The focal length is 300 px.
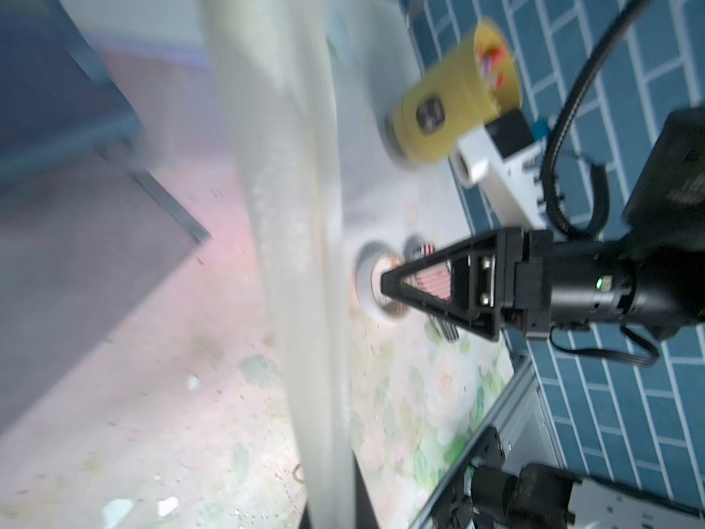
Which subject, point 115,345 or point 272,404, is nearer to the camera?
point 115,345

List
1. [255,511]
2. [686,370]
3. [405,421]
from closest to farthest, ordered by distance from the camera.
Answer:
[255,511] → [405,421] → [686,370]

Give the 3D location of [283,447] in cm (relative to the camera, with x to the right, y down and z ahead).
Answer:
(-7.3, 17.9, 29.9)

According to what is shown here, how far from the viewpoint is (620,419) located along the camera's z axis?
59.6cm

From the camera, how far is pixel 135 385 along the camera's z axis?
230 mm

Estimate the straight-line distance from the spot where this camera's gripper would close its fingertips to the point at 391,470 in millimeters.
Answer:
361

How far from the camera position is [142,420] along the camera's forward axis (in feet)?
0.75

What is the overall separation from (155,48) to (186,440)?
1.099 feet

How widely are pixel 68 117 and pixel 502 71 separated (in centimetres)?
47.1

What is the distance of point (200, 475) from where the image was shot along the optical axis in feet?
0.82

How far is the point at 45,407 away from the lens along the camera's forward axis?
0.20m

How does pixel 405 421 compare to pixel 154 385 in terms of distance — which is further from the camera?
pixel 405 421

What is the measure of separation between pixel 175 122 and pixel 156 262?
12.6 centimetres

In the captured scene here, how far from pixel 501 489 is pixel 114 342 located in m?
0.52

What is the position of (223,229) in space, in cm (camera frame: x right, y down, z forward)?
(-13.0, -3.2, 29.1)

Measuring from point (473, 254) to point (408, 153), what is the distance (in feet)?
0.99

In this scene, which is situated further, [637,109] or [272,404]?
[637,109]

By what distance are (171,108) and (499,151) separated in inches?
11.22

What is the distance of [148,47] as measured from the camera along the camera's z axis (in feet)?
0.89

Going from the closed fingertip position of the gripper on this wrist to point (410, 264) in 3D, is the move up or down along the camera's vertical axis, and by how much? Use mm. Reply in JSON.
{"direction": "up", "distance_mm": 54}

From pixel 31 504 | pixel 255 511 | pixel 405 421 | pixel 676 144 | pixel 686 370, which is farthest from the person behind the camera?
pixel 686 370

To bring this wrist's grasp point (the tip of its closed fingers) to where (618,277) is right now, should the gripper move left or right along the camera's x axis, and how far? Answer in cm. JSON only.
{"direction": "right", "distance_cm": 16.9}

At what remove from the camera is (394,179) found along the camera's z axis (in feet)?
1.54

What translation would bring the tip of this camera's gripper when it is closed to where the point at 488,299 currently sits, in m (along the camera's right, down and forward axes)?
(0.087, -0.033, 0.092)

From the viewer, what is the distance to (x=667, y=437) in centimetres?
55.1

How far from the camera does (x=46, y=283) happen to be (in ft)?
0.67

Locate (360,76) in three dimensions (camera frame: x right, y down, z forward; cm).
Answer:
(1.0, -25.9, 45.0)
